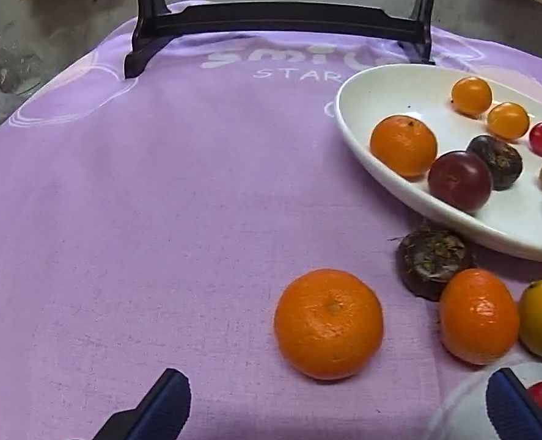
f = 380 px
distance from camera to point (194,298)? Approximately 7.2 in.
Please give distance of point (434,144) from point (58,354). About 9.8 in apart.
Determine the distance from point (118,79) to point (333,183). Best guess: 12.2 in.
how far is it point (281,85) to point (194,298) Around 9.2 in.
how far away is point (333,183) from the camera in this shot Maybe 9.5 in.
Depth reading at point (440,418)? About 5.2 in.
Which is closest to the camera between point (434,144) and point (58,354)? Pretty sure it's point (58,354).
